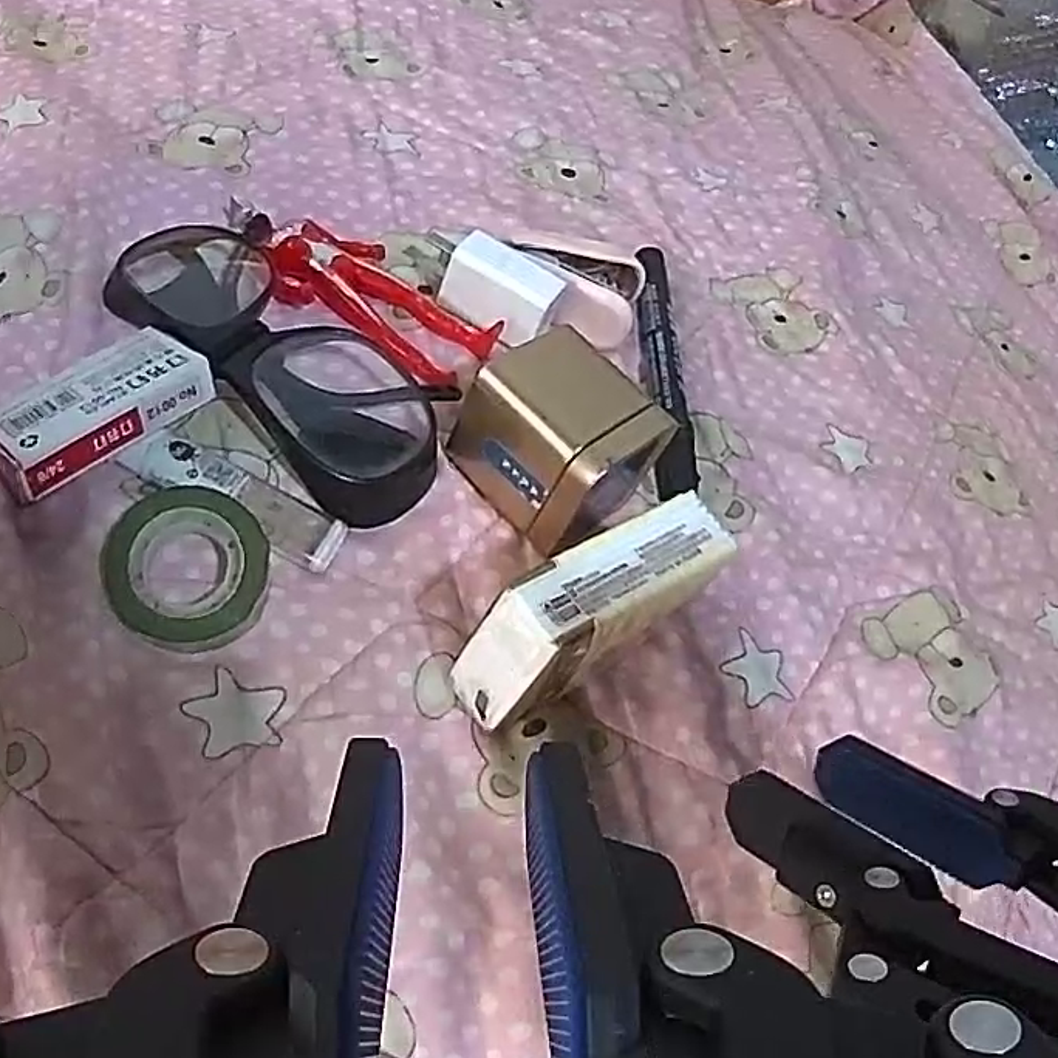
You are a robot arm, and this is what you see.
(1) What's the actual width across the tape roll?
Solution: 0.050 m.
